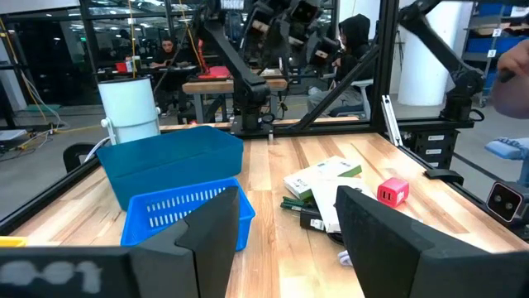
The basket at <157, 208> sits 0.33 metres from the gripper's fingertips.
